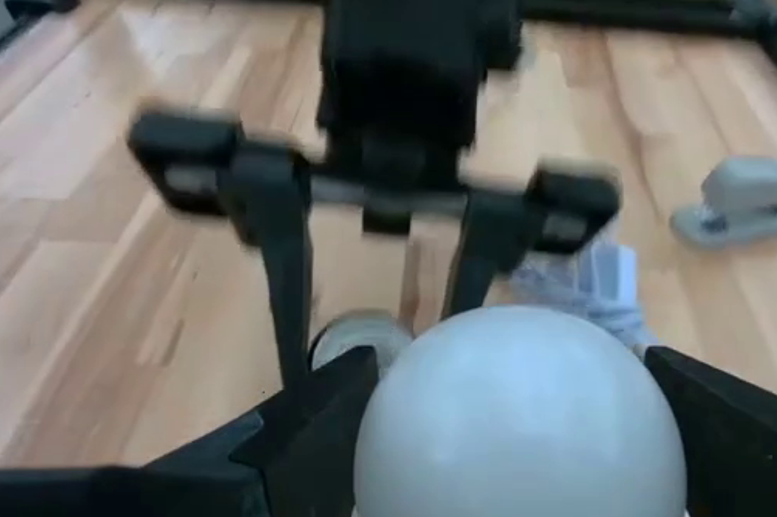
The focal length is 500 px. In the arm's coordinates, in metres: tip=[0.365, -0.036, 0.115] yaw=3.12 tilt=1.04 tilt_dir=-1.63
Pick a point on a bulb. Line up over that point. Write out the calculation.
Bulb: at (519, 448)
Spot straight below the gripper: (510, 360)
Error right in the image ≈ -0.003 m
Error up in the image ≈ -0.027 m
Image right, in the arm's axes = (cos(yaw), sin(yaw)) = (cos(3.12), sin(3.12)) = (-1.000, 0.022)
Image up, in the arm's axes = (-sin(yaw), cos(yaw)) = (-0.022, -1.000)
Move = error right * image right + error up * image up = -0.003 * (-1.000, 0.022) + (-0.027) * (-0.022, -1.000) = (0.004, 0.027) m
Goal = tip + move = (0.365, -0.036) + (0.004, 0.027) = (0.369, -0.009) m
Length of the move = sqrt(0.004^2 + 0.027^2) = 0.027 m
Lined up before moving (within 0.02 m)? 0.027 >= 0.02, so no
